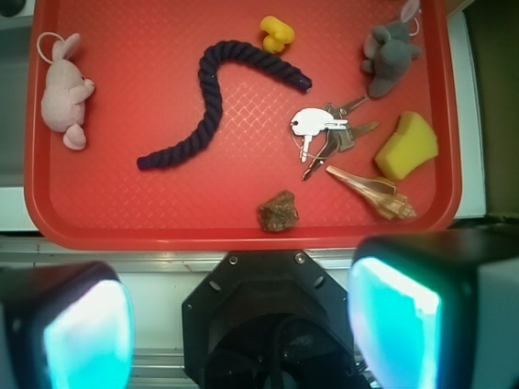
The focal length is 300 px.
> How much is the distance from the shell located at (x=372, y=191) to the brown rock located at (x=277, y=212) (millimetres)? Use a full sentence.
The shell located at (x=372, y=191) and the brown rock located at (x=277, y=212) sit about 91 millimetres from each other.
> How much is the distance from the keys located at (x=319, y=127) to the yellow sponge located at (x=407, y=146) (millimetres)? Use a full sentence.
The keys located at (x=319, y=127) and the yellow sponge located at (x=407, y=146) sit about 81 millimetres from each other.
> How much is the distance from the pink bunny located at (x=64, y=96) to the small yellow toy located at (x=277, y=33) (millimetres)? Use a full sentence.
The pink bunny located at (x=64, y=96) and the small yellow toy located at (x=277, y=33) sit about 199 millimetres from each other.
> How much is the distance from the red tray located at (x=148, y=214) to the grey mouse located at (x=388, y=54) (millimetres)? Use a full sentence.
The red tray located at (x=148, y=214) and the grey mouse located at (x=388, y=54) sit about 255 millimetres from each other.
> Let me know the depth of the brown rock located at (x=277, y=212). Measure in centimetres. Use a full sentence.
From the viewpoint of this photo, the brown rock located at (x=277, y=212) is 26.8 centimetres away.
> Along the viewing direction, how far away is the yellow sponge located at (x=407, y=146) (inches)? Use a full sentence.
Along the camera's viewing axis, the yellow sponge located at (x=407, y=146) is 10.6 inches out.
